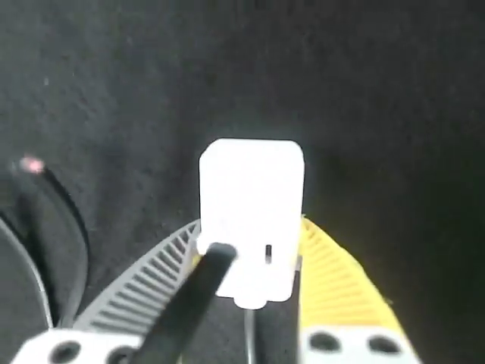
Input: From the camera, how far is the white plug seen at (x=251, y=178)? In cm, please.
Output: approx. 10.4 cm
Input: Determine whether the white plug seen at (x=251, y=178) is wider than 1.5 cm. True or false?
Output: true
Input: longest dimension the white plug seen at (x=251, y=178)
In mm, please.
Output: approx. 54 mm
